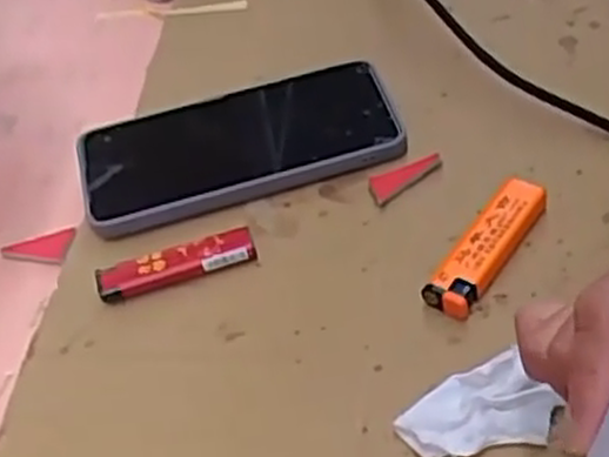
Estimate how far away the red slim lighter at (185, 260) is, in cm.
42.3
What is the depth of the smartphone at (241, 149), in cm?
47.0
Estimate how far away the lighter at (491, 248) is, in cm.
41.5
